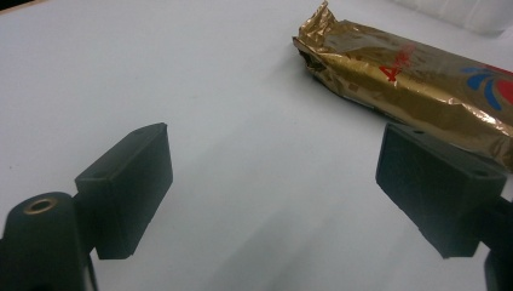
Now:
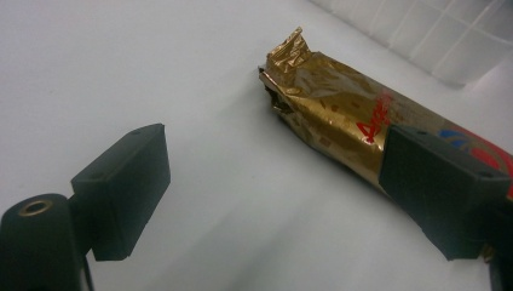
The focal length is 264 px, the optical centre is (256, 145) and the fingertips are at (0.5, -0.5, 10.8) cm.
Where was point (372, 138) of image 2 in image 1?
[393, 78]
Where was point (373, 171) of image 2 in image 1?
[399, 107]
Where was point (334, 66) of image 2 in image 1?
[359, 29]
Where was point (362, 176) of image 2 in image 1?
[389, 113]
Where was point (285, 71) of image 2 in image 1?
[316, 40]
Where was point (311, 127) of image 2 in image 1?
[340, 77]
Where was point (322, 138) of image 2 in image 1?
[350, 85]
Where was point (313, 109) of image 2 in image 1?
[341, 61]
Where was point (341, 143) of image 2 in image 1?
[367, 86]
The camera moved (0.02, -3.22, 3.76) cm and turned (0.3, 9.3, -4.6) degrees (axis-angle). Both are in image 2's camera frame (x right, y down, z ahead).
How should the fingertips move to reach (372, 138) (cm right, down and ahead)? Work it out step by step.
Match in image 1: (393, 78)
Lens distortion: small
With the camera's turn undone = (393, 78) rotated by (-0.3, -9.3, 4.6) degrees = (347, 93)
Disparity in y = 93 - 138 = -45 px
Pixels from centre = 93 - 145 = -52 px
Depth = (focal length × move down - pixels from centre × move ahead) / disparity = (264 × (-3.22) - (-52) × 3.76) / (-45) = (-850.08 - (-195.52)) / (-45) = -654.56 / (-45) = 14.5 cm
Right of the camera = (x - centre x) × depth / focal length = (372 - 256) × 14.5 / 264 = 6.4 cm
Down from the camera = (y - centre y) × depth / focal length = (138 - 145) × 14.5 / 264 = -0.4 cm
From the fingertips = (right, down, depth) - fingertips = (6.4, -0.4, 14.5) - (0.5, -0.5, 10.8) = (5.9, 0.1, 3.7) cm
Would closing now pinch that exact spot? no
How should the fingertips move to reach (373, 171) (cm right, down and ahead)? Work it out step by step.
Match in image 1: (399, 107)
Lens distortion: small
With the camera's turn undone = (399, 107) rotated by (-0.3, -9.3, 4.6) degrees = (350, 120)
Disparity in y = 120 - 171 = -51 px
Pixels from centre = 120 - 145 = -25 px
Depth = (focal length × move down - pixels from centre × move ahead) / disparity = (264 × (-3.22) - (-25) × 3.76) / (-51) = (-850.08 - (-94)) / (-51) = -756.08 / (-51) = 14.8 cm
Right of the camera = (x - centre x) × depth / focal length = (373 - 256) × 14.8 / 264 = 6.6 cm
Down from the camera = (y - centre y) × depth / focal length = (171 - 145) × 14.8 / 264 = 1.5 cm
From the fingertips = (right, down, depth) - fingertips = (6.6, 1.5, 14.8) - (0.5, -0.5, 10.8) = (6.1, 2.0, 4.0) cm
Would closing now pinch that exact spot? no
